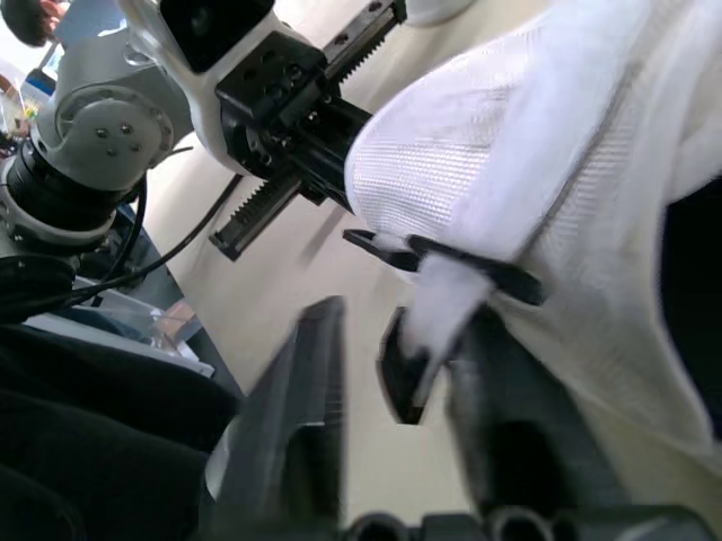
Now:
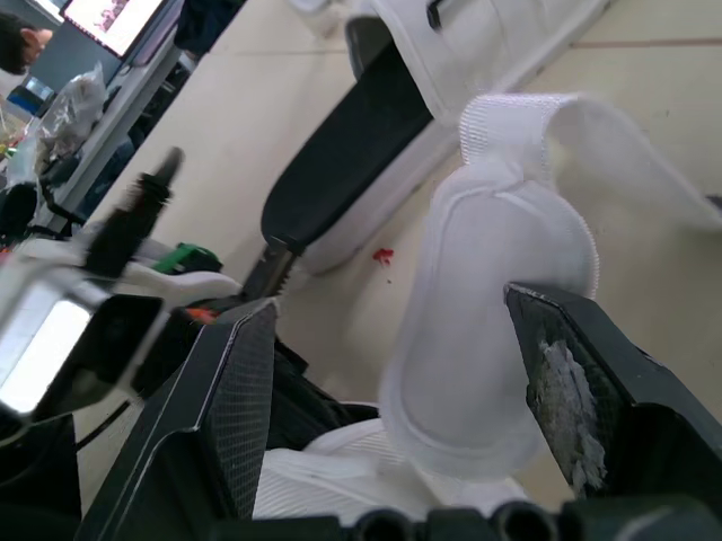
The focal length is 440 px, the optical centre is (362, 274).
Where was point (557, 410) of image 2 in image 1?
on the gripper
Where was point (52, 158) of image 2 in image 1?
hidden
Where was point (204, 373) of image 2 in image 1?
on the gripper
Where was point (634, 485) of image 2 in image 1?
on the gripper
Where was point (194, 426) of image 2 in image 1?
on the gripper
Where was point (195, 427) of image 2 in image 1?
on the gripper
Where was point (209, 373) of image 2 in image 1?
on the gripper
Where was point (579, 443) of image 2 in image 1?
on the gripper
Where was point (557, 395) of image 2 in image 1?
on the gripper
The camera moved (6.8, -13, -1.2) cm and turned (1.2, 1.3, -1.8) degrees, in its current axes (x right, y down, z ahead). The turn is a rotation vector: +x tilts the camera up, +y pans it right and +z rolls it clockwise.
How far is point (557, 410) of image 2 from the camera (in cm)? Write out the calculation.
In image 1: it moves with the camera, so can't triangulate
Depth by eye ~ 7.6 cm
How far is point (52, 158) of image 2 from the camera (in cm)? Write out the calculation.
In image 1: hidden, so can't triangulate
Depth by eye ~ 121.6 cm
